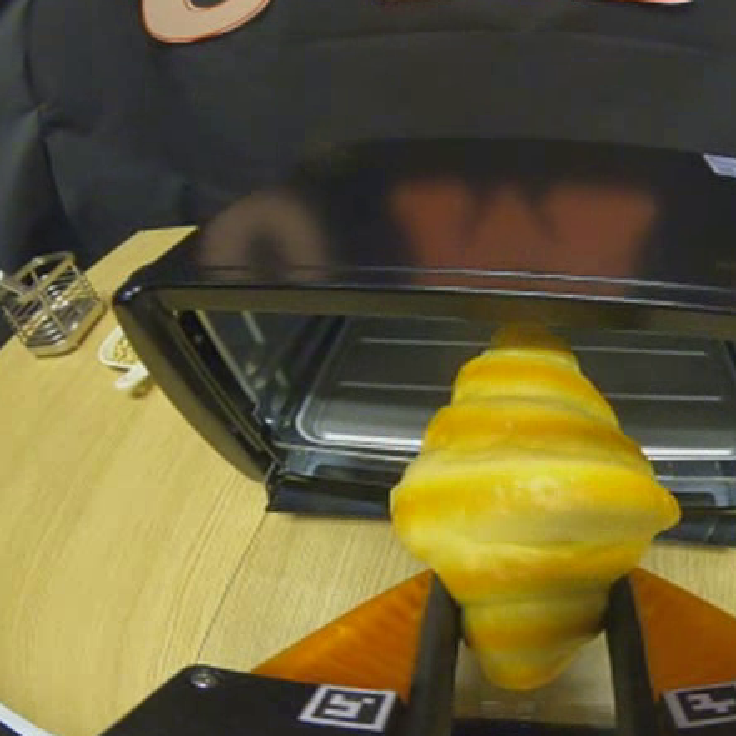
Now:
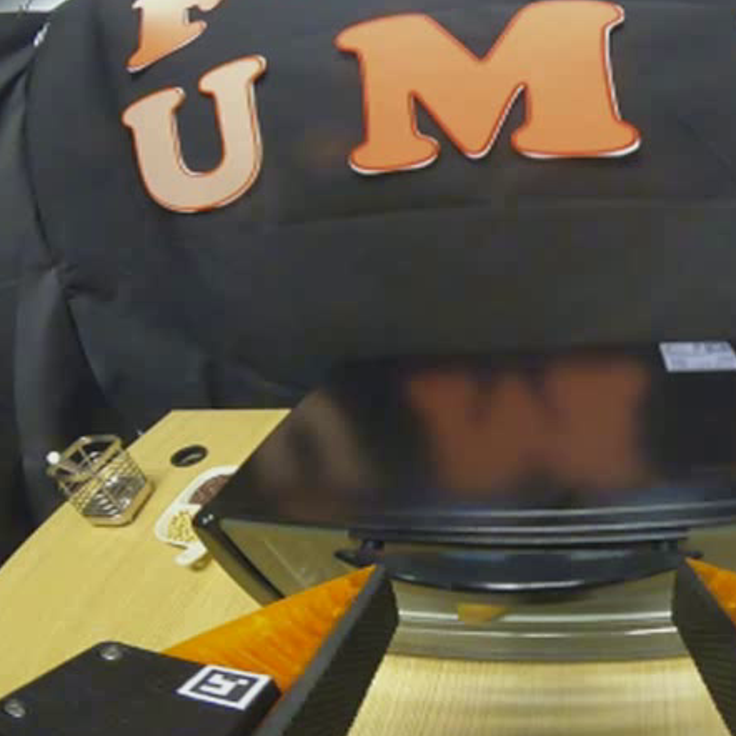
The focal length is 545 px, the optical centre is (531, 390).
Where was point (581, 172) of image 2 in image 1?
[626, 15]
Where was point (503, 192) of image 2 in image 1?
[536, 23]
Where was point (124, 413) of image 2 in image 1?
[87, 240]
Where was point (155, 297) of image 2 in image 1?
[139, 123]
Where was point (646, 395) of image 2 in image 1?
[693, 219]
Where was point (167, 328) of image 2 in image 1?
[147, 155]
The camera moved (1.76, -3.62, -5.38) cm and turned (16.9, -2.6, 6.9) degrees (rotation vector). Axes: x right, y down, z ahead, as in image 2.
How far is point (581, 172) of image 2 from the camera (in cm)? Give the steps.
Same point in image 1: (626, 15)
Lens distortion: too large to triangulate
Depth by eye: about 68.7 cm
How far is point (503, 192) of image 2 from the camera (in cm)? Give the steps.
Same point in image 1: (536, 23)
Lens distortion: too large to triangulate
Depth by eye: about 71.4 cm
